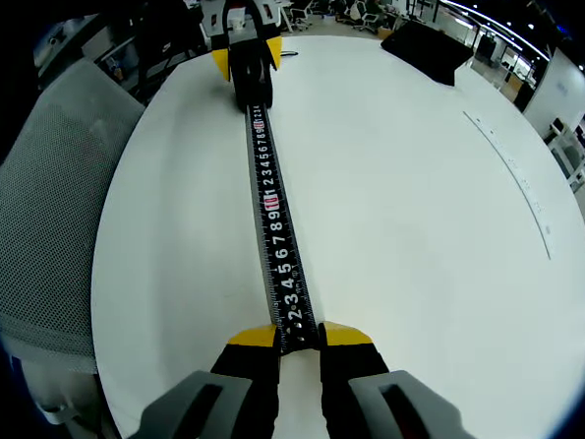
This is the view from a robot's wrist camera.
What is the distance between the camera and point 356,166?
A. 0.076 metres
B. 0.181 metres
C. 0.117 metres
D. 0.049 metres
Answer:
B. 0.181 metres
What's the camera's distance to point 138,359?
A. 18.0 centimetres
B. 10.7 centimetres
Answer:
B. 10.7 centimetres
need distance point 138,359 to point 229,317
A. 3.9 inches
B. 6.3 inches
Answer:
A. 3.9 inches
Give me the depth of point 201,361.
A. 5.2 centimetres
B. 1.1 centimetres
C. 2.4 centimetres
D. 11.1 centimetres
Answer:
D. 11.1 centimetres
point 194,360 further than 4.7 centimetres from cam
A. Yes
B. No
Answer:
A. Yes
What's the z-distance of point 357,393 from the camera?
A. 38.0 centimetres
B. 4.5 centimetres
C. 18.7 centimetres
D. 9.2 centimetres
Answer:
B. 4.5 centimetres
